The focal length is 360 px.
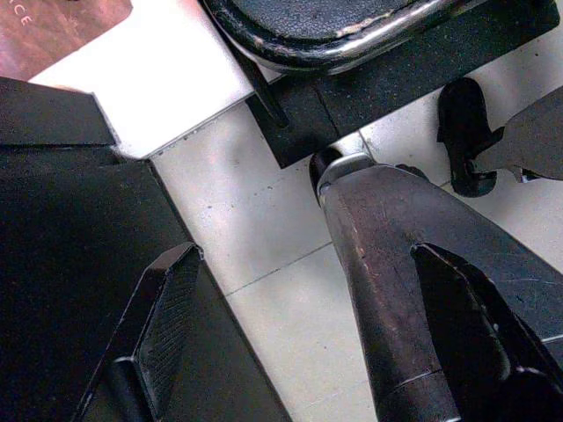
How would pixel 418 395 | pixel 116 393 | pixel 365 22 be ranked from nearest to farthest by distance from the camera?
1. pixel 116 393
2. pixel 418 395
3. pixel 365 22

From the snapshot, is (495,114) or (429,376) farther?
(495,114)

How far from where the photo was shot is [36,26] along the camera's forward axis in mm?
589

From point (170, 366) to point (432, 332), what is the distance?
70 mm

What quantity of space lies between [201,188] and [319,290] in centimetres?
28.8

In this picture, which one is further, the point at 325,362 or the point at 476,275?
the point at 325,362

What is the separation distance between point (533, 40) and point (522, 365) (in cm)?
66.4

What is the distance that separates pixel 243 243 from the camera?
2.140 feet

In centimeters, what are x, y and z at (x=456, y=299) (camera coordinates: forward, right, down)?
(8.6, 4.1, 2.1)

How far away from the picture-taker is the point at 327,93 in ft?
1.91

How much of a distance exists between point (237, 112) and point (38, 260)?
1.254 feet

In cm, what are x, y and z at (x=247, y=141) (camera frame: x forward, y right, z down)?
(61.9, -6.3, -11.8)

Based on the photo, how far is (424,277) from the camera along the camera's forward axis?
0.10m

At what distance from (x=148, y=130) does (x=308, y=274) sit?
1.249ft

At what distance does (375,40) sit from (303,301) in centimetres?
54.5

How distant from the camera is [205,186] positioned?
0.64 m

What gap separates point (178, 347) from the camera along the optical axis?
9.0 centimetres

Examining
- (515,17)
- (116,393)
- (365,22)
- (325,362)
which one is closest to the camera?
(116,393)

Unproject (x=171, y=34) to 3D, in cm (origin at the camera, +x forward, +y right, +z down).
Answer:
(59.1, -18.6, -29.2)

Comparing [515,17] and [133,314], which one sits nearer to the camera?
[133,314]

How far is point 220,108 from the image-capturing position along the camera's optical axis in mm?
594

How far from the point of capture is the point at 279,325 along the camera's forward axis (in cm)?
68.7

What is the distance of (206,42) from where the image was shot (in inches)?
22.96
